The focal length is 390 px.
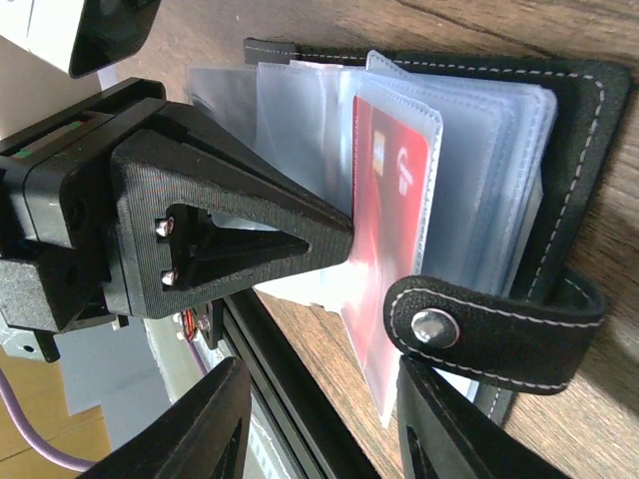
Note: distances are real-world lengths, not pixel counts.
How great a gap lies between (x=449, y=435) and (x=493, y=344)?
0.070 feet

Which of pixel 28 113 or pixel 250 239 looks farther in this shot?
pixel 250 239

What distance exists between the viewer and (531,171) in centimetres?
8.2

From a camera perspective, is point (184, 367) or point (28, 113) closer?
point (28, 113)

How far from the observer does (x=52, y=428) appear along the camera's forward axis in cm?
295.4

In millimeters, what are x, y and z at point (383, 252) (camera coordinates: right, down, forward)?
(19, 4, 110)

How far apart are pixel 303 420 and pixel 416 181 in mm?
198

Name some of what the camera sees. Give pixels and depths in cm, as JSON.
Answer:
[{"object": "red card", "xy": [393, 191], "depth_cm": 9.8}, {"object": "holder", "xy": [575, 150], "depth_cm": 7.8}]

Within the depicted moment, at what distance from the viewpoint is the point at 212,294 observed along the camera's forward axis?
0.142m

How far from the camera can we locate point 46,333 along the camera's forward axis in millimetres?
116

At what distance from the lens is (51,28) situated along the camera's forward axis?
8.6 cm

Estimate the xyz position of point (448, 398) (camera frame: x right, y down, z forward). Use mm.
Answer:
(24, 29, 70)

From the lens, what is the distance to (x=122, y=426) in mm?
3000

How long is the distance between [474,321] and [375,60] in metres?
0.073

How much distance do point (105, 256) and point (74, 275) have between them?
0.015 metres

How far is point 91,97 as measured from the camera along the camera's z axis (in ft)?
0.448

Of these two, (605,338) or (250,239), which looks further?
(250,239)

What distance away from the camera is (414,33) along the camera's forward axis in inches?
4.24
